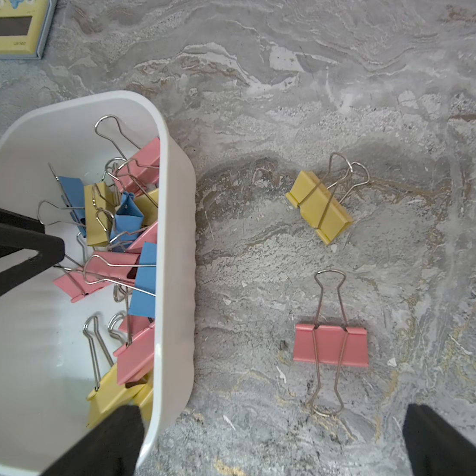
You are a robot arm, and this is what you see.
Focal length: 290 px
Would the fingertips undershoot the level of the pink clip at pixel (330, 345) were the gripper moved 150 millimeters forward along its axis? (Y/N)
N
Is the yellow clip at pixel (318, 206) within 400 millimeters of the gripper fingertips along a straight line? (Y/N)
Y
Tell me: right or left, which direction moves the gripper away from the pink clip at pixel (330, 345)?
left
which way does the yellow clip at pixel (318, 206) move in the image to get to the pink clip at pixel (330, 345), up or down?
down
